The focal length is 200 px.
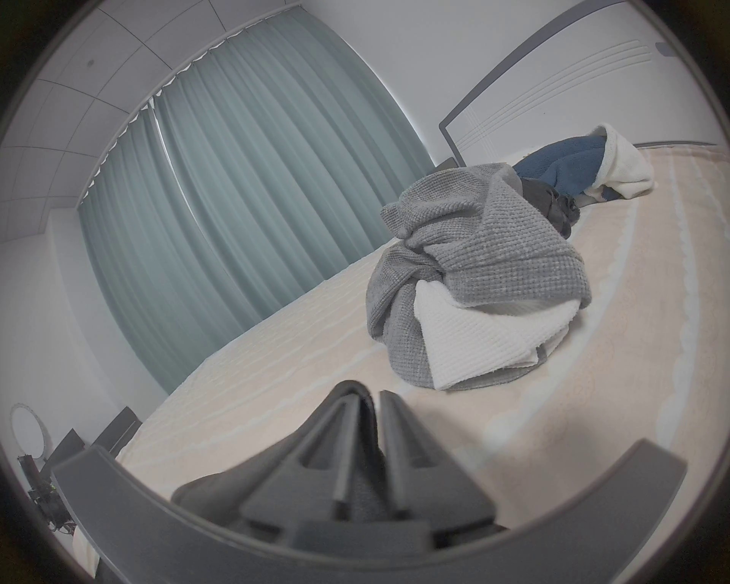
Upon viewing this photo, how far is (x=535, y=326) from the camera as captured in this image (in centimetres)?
8.3

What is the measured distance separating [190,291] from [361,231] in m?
1.410

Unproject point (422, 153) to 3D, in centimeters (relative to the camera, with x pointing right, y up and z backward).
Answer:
(43.2, 103.3, -124.5)

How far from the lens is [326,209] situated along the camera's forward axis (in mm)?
1244

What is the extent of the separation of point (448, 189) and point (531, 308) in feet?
0.457

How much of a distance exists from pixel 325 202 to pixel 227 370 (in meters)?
1.120

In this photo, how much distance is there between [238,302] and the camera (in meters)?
1.311

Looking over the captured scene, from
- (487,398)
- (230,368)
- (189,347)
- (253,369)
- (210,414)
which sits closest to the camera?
(487,398)

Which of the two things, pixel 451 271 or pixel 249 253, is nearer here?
pixel 451 271

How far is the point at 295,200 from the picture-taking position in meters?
1.202

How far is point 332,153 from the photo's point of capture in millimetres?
1149

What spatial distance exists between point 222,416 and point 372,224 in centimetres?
129.0

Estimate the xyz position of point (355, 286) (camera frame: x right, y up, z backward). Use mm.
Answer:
(-24, 17, -536)

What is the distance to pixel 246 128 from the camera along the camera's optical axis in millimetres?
1007

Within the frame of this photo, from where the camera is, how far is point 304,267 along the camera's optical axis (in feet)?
4.300

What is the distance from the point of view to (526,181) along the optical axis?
0.184 m

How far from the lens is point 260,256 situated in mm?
1260

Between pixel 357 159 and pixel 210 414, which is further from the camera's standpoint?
pixel 357 159

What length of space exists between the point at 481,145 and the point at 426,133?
56.3 cm

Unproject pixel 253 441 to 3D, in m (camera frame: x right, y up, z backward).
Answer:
(-0.120, -0.161, -0.165)

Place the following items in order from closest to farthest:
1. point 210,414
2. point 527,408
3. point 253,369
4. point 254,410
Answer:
point 527,408
point 254,410
point 210,414
point 253,369

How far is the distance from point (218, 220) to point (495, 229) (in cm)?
160.9

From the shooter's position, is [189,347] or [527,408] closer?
[527,408]
